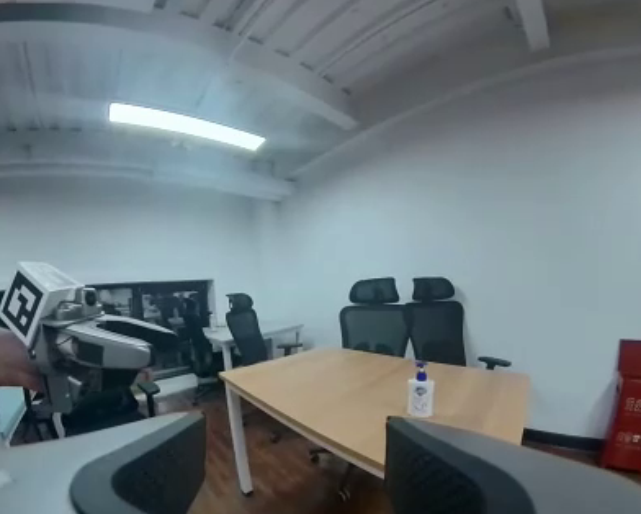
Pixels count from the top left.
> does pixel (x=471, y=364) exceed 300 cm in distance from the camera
no
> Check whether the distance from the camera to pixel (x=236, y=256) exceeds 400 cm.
no
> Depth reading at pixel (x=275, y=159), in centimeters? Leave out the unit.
292
